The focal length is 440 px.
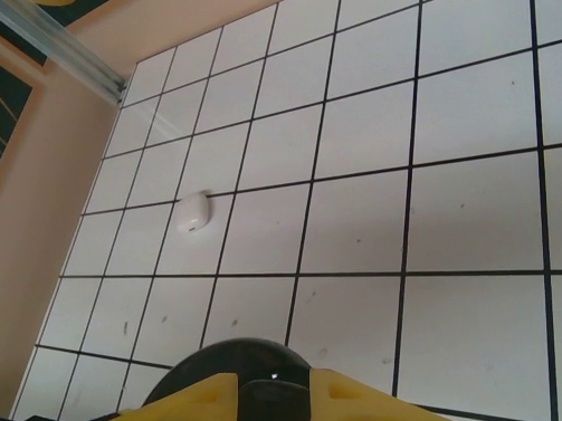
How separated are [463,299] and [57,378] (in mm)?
488

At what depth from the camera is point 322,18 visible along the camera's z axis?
559 millimetres

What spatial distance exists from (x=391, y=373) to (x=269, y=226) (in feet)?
0.629

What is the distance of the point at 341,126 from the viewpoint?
0.464 meters

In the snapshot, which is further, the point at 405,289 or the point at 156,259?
the point at 156,259

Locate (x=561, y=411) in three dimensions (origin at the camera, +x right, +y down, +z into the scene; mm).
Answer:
(171, 123, 266)

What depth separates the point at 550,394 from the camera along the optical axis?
10.75 inches

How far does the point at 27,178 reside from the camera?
68.5 centimetres

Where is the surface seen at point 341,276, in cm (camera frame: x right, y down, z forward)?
(5.3, 5.8, 38.7)

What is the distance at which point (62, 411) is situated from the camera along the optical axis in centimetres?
50.3

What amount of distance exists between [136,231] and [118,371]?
18.0 cm

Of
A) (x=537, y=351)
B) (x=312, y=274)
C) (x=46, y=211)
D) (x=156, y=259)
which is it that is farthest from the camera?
(x=46, y=211)

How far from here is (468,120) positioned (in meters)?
0.389

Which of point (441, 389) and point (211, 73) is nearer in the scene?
point (441, 389)

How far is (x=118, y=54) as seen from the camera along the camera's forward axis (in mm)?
781

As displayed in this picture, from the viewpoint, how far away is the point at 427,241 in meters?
0.360

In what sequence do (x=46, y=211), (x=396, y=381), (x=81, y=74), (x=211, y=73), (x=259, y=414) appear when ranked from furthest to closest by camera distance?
(x=81, y=74) > (x=46, y=211) > (x=211, y=73) > (x=396, y=381) > (x=259, y=414)

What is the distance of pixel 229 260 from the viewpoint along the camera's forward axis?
464 millimetres

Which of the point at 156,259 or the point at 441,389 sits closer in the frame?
the point at 441,389

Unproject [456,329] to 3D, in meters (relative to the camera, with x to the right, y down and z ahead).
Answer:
(0.127, 0.087, 0.318)

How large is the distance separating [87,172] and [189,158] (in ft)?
0.949

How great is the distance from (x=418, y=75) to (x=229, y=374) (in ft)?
1.362

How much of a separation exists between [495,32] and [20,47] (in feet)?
2.257
